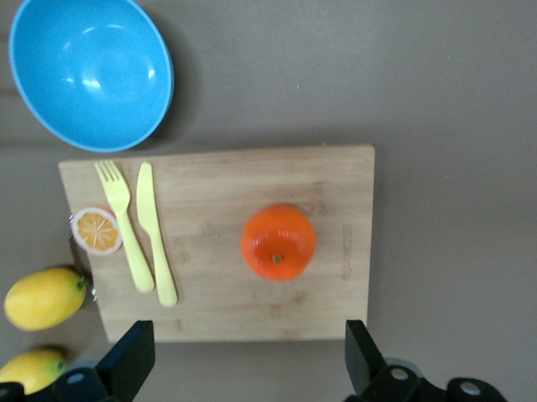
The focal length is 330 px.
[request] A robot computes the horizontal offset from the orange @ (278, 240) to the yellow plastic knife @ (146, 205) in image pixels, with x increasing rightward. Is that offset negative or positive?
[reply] negative
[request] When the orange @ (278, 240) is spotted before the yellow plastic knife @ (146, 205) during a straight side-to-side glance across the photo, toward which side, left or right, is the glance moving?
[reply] left
